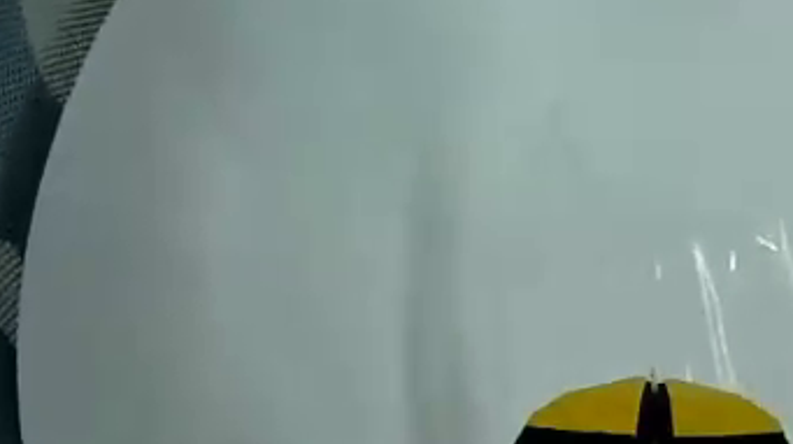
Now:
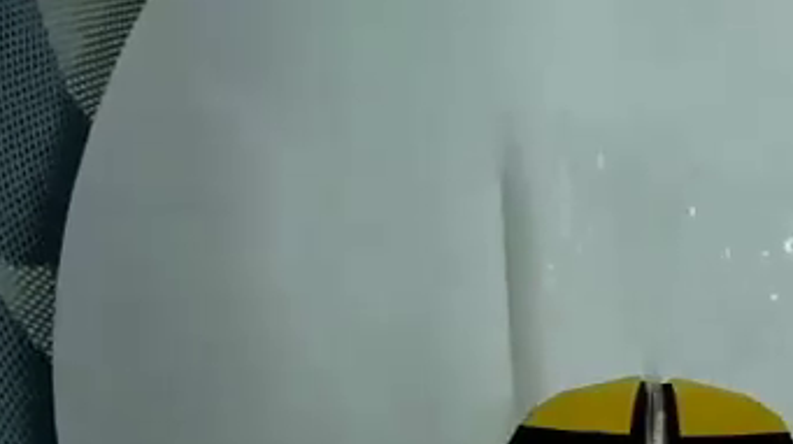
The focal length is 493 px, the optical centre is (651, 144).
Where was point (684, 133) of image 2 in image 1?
[601, 160]
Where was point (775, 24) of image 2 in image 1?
[706, 57]
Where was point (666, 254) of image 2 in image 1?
[572, 272]
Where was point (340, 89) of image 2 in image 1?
[288, 100]
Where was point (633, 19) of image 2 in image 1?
[564, 48]
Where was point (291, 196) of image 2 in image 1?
[240, 196]
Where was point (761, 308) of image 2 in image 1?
[661, 328]
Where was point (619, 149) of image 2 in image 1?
[537, 173]
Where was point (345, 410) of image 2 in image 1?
[277, 391]
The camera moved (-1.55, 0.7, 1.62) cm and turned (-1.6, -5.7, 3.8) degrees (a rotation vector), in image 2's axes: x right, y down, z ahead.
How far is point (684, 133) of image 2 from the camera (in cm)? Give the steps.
Match in image 1: (601, 160)
Lens distortion: small
Without the rotation = (601, 160) rotated by (1.6, 5.7, -3.8) degrees = (651, 148)
Disparity in x = 651 - 684 = -33 px
Pixels from centre = 651 - 651 = 0 px
Depth = (focal length * move right - pixels from centre * move ahead) / disparity = (493 * (-1.55) - 0 * 1.62) / (-33) = (-764.15 - 0) / (-33) = -764.15 / (-33) = 23.2 cm
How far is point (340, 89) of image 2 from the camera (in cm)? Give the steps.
Match in image 1: (288, 100)
Lens distortion: too large to triangulate
Estimated depth ≈ 15.4 cm
